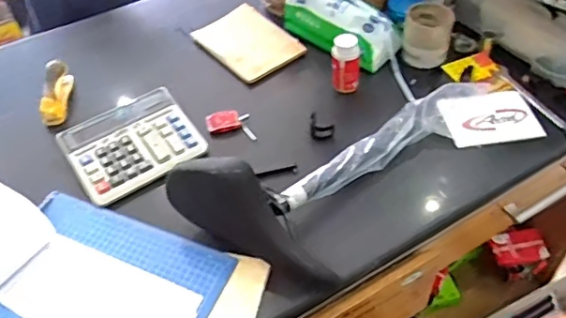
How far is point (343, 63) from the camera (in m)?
0.937
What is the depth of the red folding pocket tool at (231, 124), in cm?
91.9
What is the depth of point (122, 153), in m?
0.872
